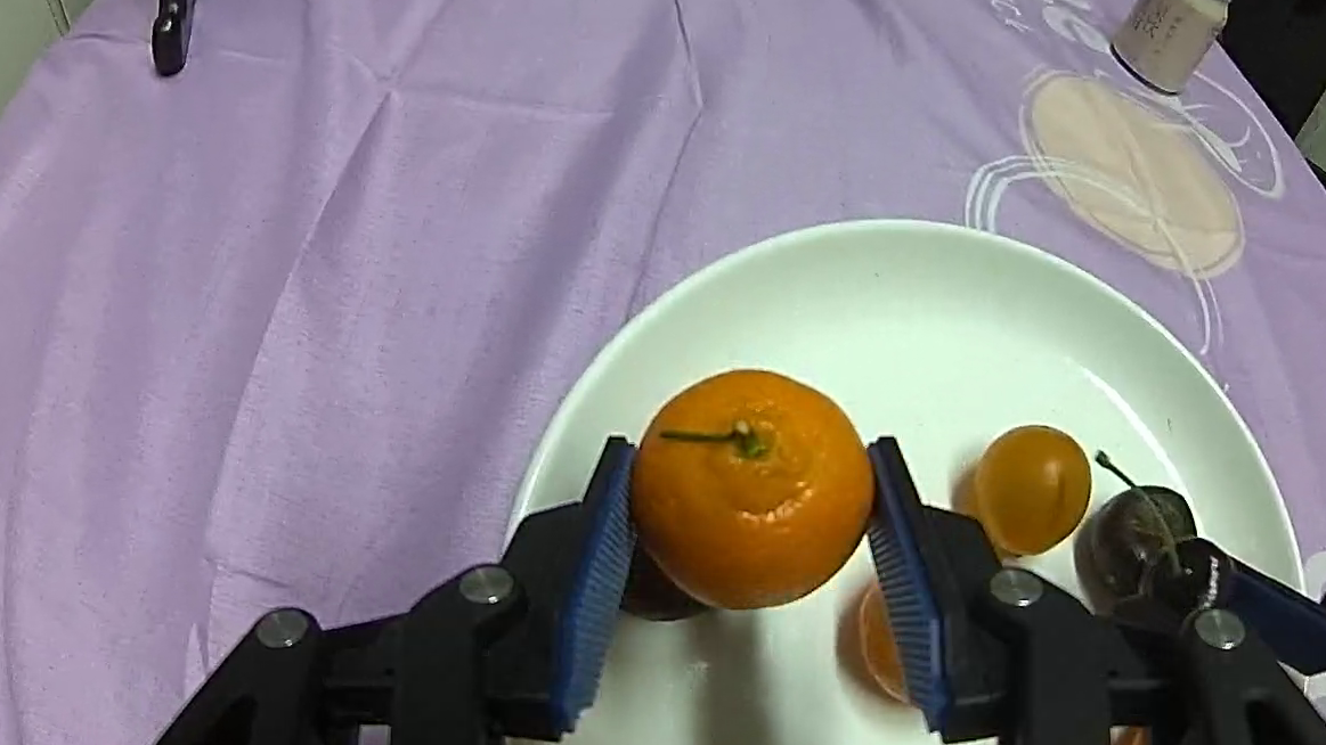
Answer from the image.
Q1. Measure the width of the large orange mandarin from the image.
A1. approximately 38 mm

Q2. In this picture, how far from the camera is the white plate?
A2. approximately 230 mm

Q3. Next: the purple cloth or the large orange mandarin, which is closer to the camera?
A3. the large orange mandarin

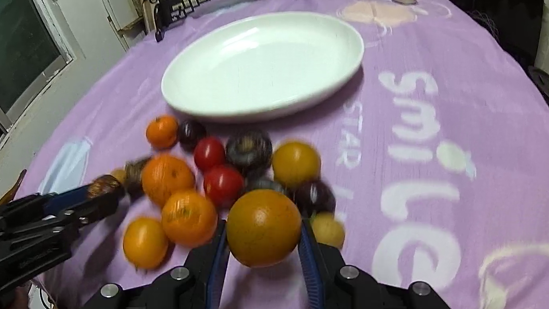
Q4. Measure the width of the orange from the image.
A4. approximately 32 mm

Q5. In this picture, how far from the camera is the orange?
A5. approximately 98 mm

